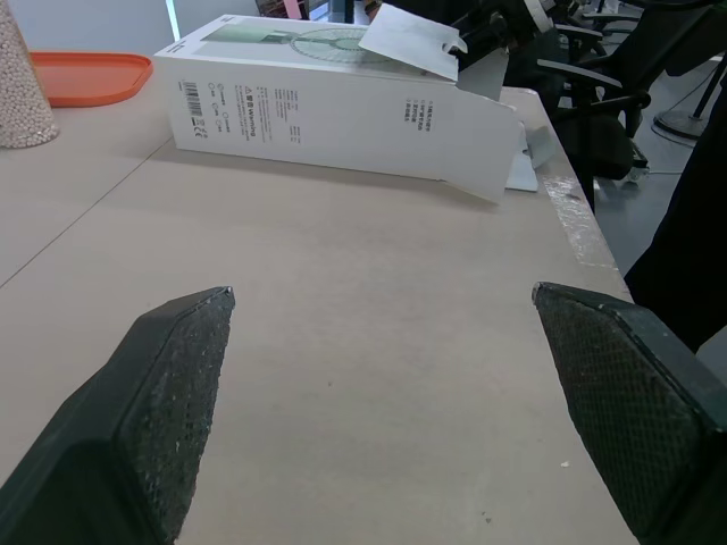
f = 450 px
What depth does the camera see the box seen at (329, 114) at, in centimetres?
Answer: About 35 cm.
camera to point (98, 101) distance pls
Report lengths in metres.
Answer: About 0.46 m.
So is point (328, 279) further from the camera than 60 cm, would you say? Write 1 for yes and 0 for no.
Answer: 0
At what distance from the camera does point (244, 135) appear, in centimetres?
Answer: About 37 cm.
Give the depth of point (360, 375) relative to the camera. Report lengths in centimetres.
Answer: About 22 cm.
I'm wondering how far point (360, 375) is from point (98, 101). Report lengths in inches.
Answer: About 17 in.
